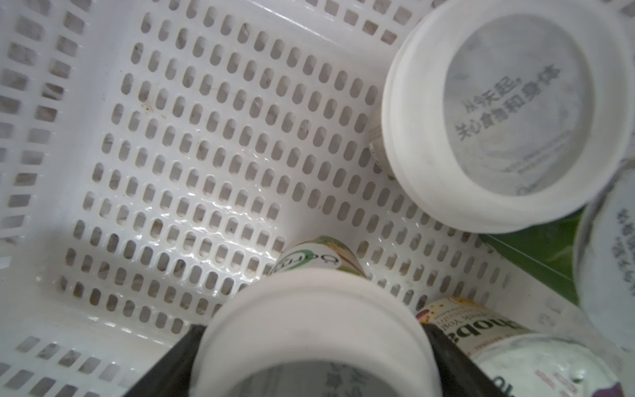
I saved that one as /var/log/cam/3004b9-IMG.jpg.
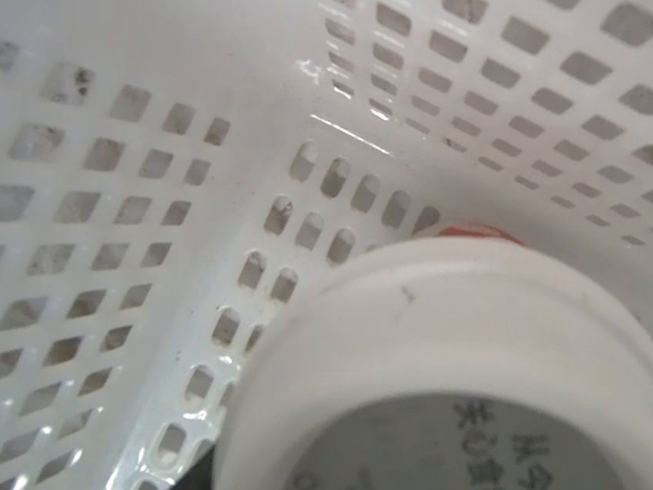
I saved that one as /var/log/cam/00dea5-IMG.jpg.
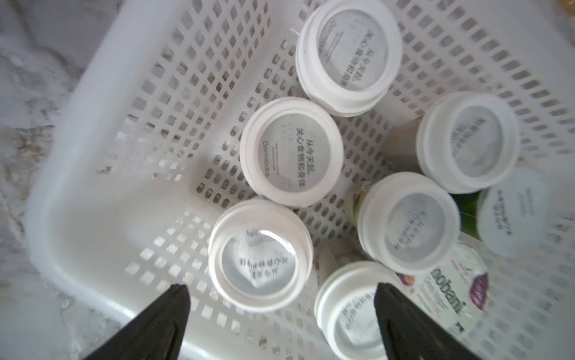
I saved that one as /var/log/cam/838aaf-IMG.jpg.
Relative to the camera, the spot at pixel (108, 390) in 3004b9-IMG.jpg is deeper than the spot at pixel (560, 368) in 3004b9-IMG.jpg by 0.024 m.
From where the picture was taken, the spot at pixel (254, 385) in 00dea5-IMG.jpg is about 0.077 m away.
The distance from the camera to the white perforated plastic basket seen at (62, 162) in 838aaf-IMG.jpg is 0.097 m.
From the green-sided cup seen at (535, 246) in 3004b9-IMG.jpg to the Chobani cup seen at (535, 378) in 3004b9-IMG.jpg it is 0.049 m.
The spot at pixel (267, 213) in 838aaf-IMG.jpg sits 0.127 m from the camera.
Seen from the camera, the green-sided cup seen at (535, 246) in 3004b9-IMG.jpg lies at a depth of 0.113 m.
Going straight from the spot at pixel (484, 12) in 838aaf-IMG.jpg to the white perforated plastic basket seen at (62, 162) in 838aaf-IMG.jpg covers 0.252 m.
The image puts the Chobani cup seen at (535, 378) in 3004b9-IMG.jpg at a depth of 0.110 m.
